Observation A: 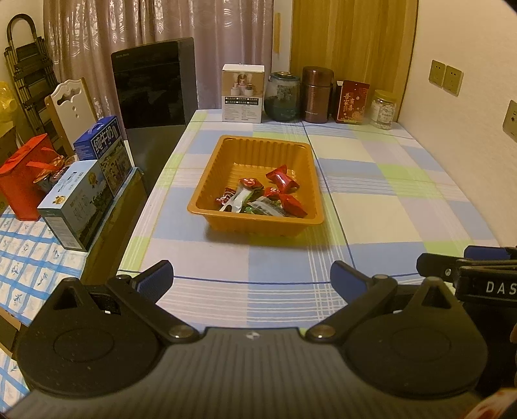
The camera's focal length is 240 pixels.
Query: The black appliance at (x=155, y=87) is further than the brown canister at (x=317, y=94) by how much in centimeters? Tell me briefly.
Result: 12.0cm, approximately.
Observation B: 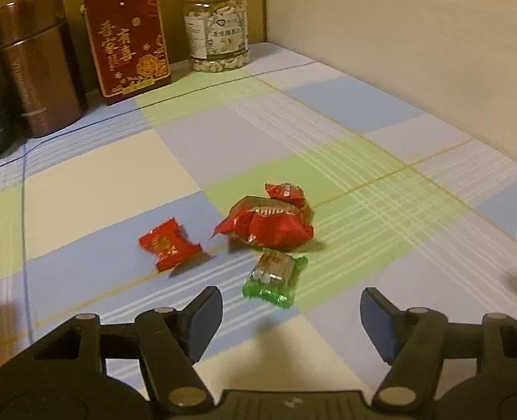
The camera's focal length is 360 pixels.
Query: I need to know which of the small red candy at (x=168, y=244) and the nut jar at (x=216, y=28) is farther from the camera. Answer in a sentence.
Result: It would be the nut jar.
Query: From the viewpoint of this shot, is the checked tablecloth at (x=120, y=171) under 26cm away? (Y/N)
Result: N
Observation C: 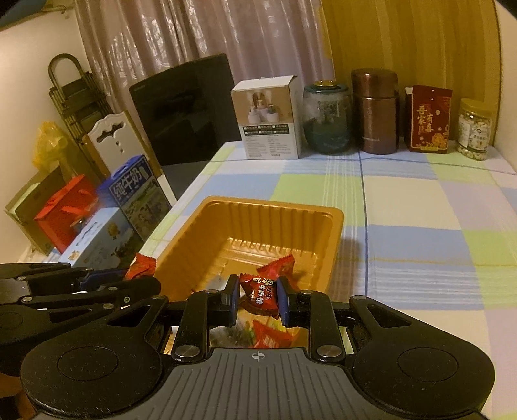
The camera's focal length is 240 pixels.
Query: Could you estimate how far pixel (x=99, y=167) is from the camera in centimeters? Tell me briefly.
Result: Estimated at 109.2cm.
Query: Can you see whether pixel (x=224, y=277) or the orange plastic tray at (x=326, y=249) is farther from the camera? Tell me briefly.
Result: Pixel (x=224, y=277), by depth.
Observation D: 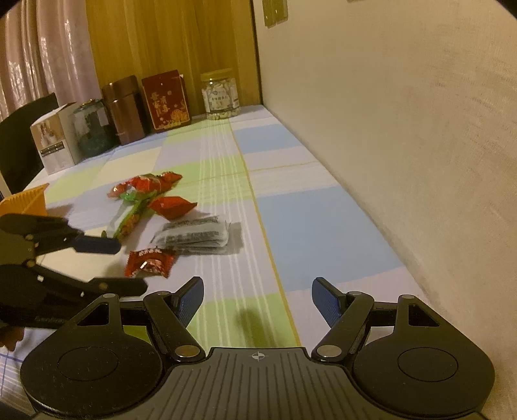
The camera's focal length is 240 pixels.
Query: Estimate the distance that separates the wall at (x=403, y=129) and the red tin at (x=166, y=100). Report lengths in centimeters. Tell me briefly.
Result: Roughly 60.2cm.
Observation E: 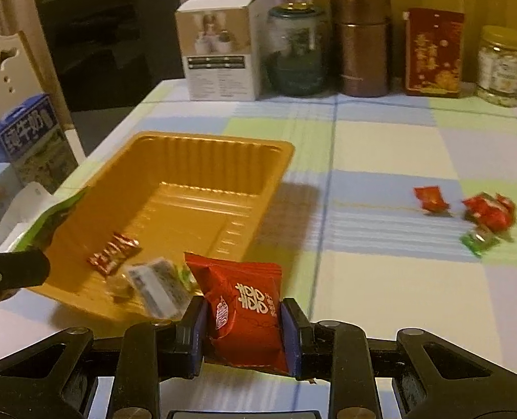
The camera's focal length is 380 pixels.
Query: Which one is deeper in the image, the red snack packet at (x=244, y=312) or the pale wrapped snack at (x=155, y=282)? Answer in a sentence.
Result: It would be the pale wrapped snack.
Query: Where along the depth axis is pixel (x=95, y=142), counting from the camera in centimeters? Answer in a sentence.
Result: It's 107.7cm away.
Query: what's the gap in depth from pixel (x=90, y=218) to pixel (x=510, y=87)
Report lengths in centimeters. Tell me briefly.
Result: About 17.9cm.
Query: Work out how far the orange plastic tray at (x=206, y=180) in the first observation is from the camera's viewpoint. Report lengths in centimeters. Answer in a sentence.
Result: It's 42.8cm away.
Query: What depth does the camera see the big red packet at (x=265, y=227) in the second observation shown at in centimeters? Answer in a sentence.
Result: It's about 23.6cm away.
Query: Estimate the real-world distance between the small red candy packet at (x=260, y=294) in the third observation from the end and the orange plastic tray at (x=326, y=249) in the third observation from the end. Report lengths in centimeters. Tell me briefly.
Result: approx 16.0cm
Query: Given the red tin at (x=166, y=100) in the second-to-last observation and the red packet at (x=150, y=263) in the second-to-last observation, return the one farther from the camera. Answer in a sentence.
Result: The red tin lies farther out.
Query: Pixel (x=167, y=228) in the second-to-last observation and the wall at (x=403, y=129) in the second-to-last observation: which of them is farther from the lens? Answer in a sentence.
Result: Pixel (x=167, y=228) in the second-to-last observation lies farther out.
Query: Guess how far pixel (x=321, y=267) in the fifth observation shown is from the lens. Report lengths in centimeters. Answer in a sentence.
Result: I'd say 37.1cm.
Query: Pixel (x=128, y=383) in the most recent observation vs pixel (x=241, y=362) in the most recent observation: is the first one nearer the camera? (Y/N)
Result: Y
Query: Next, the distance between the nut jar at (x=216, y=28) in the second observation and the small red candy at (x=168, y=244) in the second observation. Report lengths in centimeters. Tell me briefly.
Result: Roughly 37.9cm in a straight line.
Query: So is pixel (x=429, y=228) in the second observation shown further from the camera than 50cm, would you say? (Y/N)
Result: N
